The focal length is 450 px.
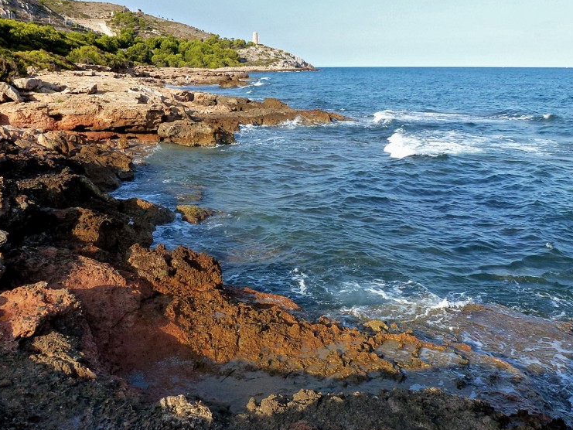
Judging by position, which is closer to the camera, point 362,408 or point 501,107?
point 362,408

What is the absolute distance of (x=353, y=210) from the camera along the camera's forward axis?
18.4m

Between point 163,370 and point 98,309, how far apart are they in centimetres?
169

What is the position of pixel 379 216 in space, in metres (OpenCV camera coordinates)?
(3.70, 0.08, 17.85)

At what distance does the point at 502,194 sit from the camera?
2070 centimetres

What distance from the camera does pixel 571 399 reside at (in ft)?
25.5

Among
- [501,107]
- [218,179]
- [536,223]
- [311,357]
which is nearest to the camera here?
[311,357]

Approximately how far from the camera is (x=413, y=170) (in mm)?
24851

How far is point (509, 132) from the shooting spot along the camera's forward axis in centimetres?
3708

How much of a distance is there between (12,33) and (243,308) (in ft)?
157

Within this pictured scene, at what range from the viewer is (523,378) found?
8076 mm

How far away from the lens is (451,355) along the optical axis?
8653 millimetres

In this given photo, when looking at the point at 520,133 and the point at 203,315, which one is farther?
the point at 520,133

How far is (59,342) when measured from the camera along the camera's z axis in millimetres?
6744

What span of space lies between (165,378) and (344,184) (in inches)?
621

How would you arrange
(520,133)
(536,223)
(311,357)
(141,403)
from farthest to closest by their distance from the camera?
(520,133) > (536,223) > (311,357) > (141,403)

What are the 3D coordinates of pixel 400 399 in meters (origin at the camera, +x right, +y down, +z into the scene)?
(1.71, 2.75, 6.52)

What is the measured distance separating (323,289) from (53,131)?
17.8 meters

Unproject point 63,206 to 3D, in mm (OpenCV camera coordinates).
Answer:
(-5945, -214, 12754)

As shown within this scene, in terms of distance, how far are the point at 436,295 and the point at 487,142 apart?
81.8 feet

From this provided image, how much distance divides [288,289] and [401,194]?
11.1m

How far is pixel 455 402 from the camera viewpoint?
6.48 metres

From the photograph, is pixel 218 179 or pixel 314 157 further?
pixel 314 157
